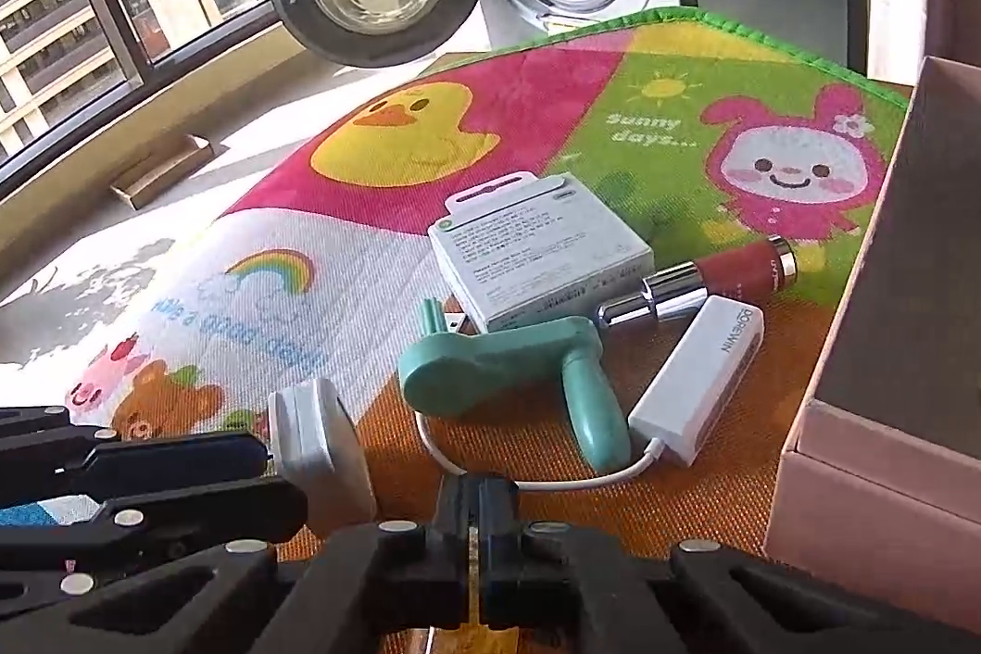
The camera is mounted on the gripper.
- I'd like to know the width of the white charger located at x=688, y=396.
- 0.024 metres
- The white charger located at x=688, y=396 — depth?
(1) 0.096 metres
(2) 0.203 metres
- (2) 0.203 metres
- What is the distance between the camera and the pink box?
(1) 0.063 metres
(2) 0.089 metres
(3) 0.176 metres
(4) 0.125 metres
- (4) 0.125 metres
